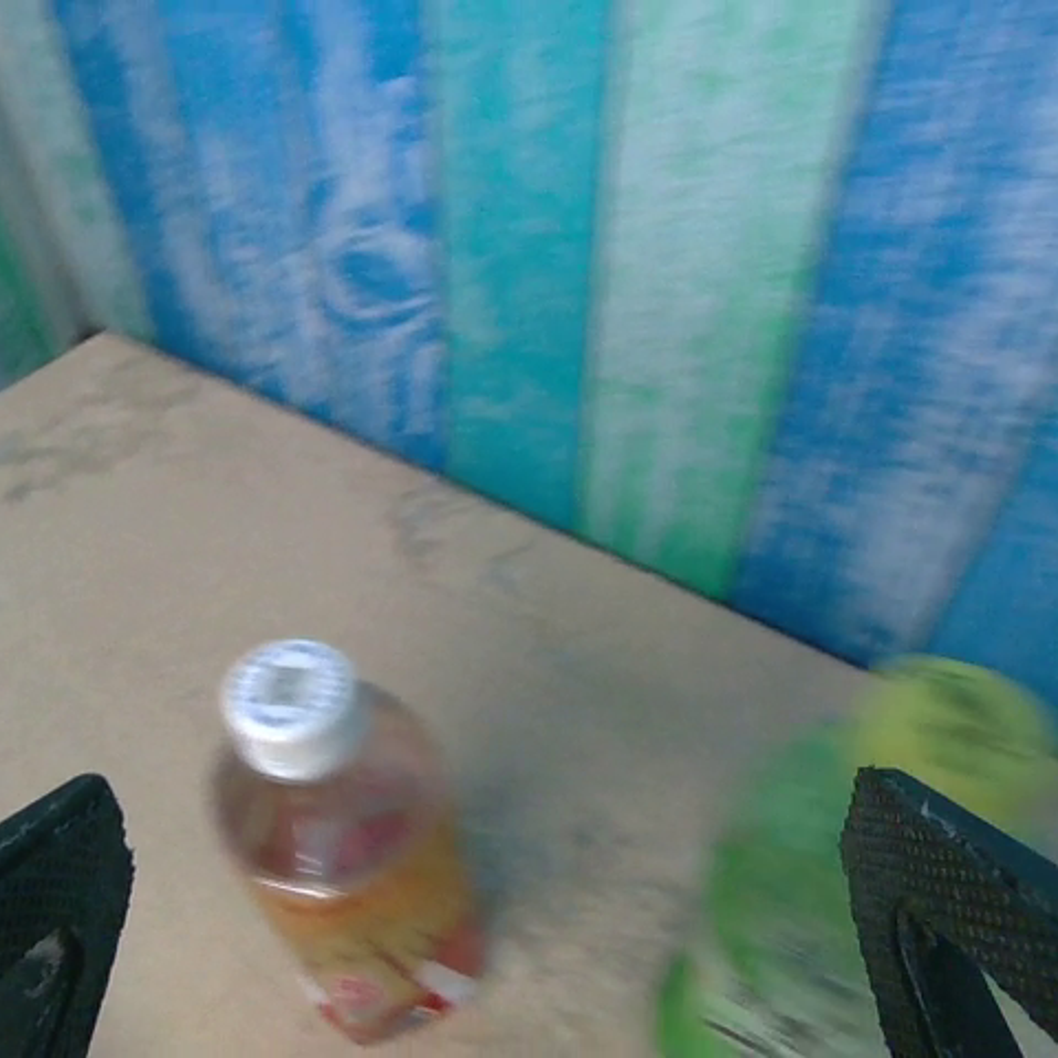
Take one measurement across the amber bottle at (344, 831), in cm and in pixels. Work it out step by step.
Real span ≈ 5.7 cm
Opposite edges: (248, 880), (443, 783)
Apparent span = √((443 − 248)² + (880 − 783)²) = 218 px
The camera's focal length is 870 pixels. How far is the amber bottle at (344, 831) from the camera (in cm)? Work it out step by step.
Distance = focal length × real span / apparent span = 870 × 5.7 / 218 = 22.7 cm
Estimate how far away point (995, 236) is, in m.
0.29
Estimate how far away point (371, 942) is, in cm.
24.6
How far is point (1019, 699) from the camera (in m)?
0.16
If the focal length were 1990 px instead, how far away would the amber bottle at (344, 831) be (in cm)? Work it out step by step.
Distance = focal length × real span / apparent span = 1990 × 5.7 / 218 = 52.0 cm
